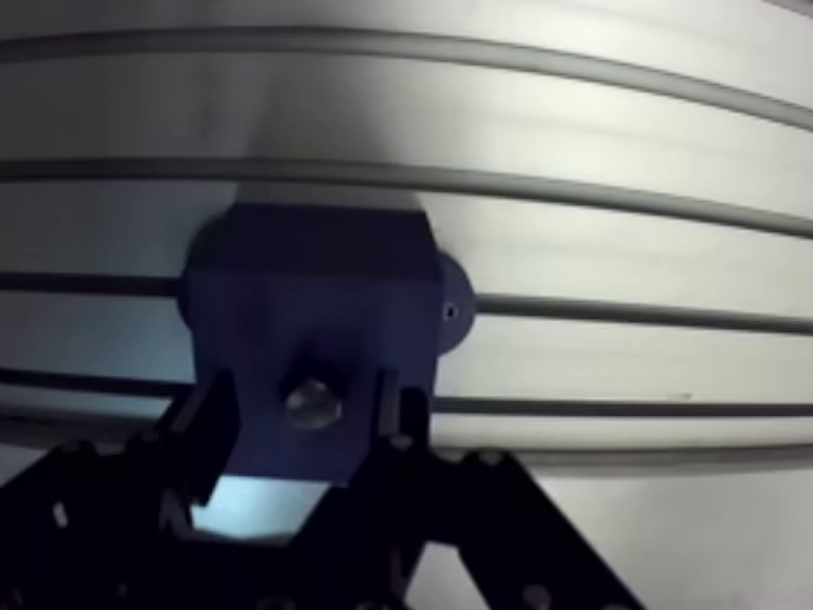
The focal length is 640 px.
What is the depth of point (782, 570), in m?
0.350
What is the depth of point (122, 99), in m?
0.211
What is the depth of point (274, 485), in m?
0.285
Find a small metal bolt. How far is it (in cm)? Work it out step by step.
Position in the image: (314, 406)
Opposite edges: (286, 403), (341, 403)
Size in the image = 341 - 286 = 55 px
Physical size ≈ 1.6 cm
Depth = focal length * physical size / size in the image = 640 * 1.6 / 55 = 18.6 cm
